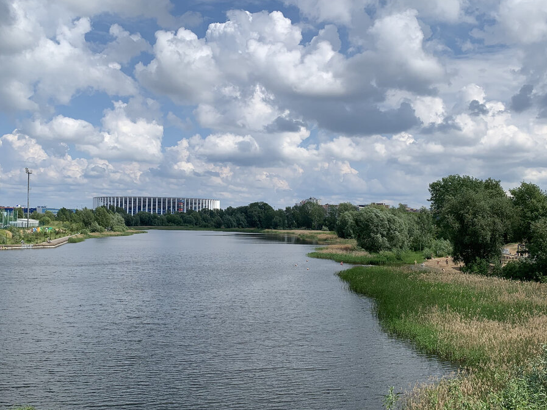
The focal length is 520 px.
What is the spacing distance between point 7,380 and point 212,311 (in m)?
18.6

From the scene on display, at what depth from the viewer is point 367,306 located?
40742mm

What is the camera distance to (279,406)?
62.1 feet

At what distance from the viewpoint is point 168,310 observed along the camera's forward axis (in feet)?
127

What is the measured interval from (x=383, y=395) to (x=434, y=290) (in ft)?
70.6

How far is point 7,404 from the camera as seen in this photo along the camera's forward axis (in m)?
18.0

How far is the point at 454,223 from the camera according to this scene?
56.9 meters

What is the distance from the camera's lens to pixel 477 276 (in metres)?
48.7

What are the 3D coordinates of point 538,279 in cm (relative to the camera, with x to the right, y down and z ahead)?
(2321, 655, 4595)

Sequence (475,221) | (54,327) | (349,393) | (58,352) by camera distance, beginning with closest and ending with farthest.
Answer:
1. (349,393)
2. (58,352)
3. (54,327)
4. (475,221)

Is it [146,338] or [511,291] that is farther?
[511,291]

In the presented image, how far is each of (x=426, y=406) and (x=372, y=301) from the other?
2679 centimetres

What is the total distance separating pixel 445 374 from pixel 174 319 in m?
19.2

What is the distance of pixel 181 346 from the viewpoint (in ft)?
89.8

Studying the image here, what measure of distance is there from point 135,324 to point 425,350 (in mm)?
17976

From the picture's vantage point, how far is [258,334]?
30697 millimetres

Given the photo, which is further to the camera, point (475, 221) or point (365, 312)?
point (475, 221)

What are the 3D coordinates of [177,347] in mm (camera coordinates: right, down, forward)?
(-5095, 7608, 27244)

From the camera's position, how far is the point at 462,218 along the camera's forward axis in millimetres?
56711

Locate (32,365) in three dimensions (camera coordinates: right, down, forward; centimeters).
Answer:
(-1099, 733, 2307)

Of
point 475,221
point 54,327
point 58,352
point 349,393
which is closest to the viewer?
point 349,393

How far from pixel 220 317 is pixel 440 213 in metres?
36.7

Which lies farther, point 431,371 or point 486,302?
point 486,302
